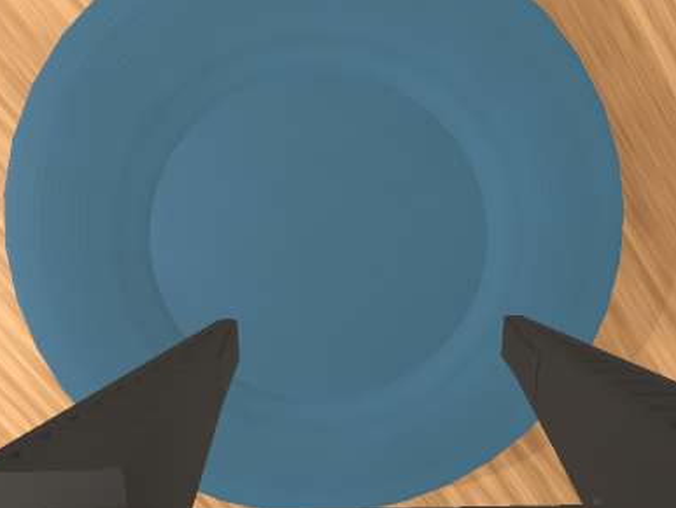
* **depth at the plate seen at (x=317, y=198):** 23 centimeters
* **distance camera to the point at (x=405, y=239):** 23 centimeters
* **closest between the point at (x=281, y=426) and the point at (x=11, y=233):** the point at (x=11, y=233)
